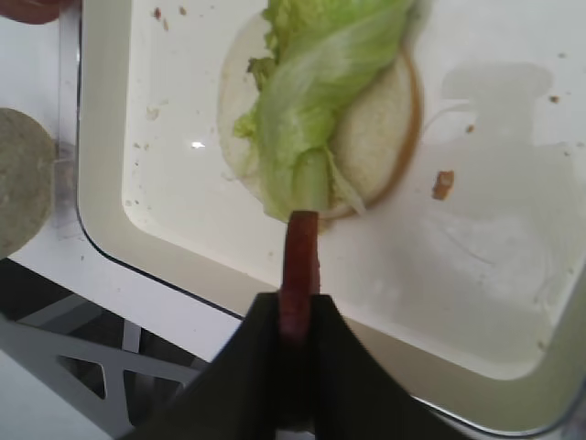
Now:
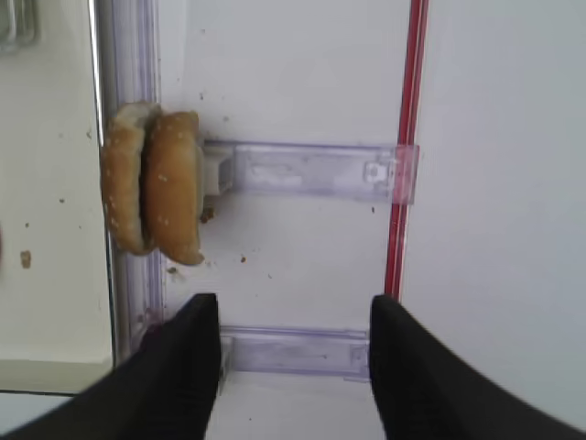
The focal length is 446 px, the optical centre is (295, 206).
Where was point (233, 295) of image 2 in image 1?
out of view
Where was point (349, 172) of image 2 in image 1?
out of view
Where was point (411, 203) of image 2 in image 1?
out of view
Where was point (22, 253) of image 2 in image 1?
[444, 174]
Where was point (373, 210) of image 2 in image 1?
out of view
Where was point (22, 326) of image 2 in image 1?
[391, 279]
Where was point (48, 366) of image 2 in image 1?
[410, 348]
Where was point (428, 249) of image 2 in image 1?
out of view
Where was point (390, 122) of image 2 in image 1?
out of view
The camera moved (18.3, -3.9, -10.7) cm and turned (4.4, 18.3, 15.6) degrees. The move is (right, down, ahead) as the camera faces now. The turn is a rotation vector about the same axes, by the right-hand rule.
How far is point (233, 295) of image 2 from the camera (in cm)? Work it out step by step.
In image 1: out of view, so can't triangulate
Depth by eye ≈ 31.2 cm
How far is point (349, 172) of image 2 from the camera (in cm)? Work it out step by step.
In image 1: out of view, so can't triangulate
Depth by eye ≈ 28.9 cm
